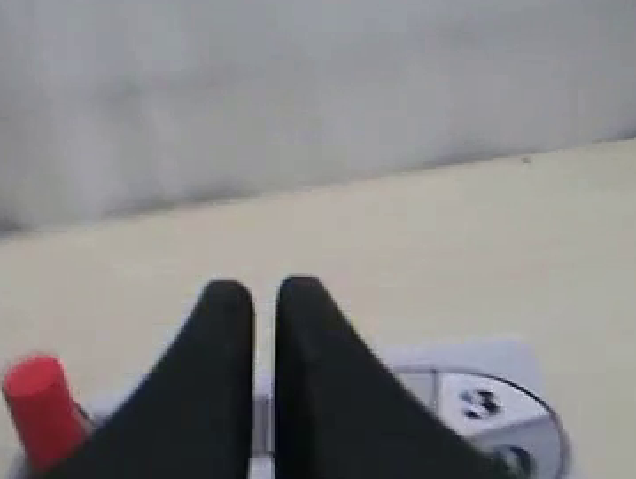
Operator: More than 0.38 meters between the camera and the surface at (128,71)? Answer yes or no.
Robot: yes
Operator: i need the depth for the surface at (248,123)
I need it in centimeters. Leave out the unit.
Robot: 72.2
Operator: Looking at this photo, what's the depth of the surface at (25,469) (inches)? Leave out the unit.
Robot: 19.3
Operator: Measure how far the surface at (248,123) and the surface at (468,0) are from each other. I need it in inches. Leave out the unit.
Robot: 7.9
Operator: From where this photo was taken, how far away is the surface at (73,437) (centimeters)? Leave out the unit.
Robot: 48.2
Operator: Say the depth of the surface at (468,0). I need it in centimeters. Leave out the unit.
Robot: 67.7
